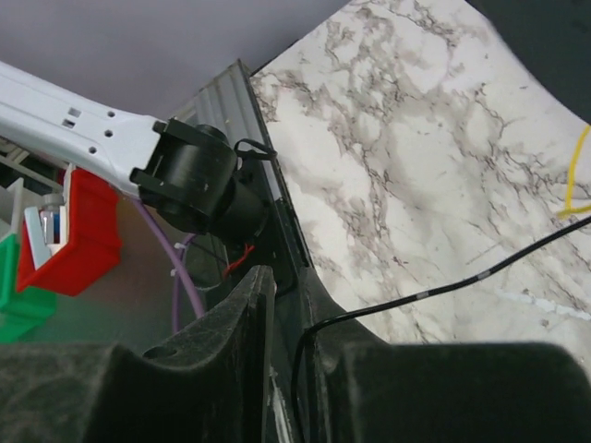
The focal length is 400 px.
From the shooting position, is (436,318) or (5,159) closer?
(436,318)

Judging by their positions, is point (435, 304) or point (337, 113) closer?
point (435, 304)

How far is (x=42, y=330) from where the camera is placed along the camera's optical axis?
602mm

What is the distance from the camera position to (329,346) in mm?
73

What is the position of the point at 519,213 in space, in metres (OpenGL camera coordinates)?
(0.174, 0.006, -0.308)

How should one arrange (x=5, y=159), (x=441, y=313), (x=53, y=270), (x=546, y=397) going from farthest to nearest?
(x=5, y=159)
(x=53, y=270)
(x=441, y=313)
(x=546, y=397)

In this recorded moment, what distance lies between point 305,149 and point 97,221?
31.5 centimetres

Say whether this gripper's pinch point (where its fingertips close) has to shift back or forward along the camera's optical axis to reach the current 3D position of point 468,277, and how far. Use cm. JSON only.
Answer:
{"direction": "forward", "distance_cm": 16.0}

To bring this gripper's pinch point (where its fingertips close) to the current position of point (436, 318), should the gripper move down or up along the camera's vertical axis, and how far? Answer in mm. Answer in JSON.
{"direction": "down", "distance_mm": 56}

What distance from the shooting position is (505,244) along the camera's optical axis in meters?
0.305

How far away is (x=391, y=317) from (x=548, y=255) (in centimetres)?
12.6

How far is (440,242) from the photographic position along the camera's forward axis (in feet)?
1.094

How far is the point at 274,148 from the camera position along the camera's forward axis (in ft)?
1.616

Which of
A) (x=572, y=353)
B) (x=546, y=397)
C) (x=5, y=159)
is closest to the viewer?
(x=546, y=397)

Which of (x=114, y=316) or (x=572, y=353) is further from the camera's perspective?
(x=114, y=316)

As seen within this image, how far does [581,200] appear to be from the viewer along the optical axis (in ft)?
0.946

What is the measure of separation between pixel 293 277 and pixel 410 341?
0.419 feet

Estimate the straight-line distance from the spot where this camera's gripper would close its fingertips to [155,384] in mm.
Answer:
107

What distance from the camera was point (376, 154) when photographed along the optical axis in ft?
1.331

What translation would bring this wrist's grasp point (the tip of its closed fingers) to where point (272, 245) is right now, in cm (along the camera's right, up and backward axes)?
(-2.0, -0.6, -27.2)

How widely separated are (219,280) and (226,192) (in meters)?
0.120

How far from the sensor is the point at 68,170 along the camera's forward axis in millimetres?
594

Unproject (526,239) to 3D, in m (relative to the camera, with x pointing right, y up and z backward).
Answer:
(0.174, -0.014, -0.298)

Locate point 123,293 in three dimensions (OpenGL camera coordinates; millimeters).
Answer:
(-230, -96, -535)

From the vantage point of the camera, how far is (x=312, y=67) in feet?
1.694

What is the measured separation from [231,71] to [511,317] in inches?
20.29

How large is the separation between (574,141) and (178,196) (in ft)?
1.039
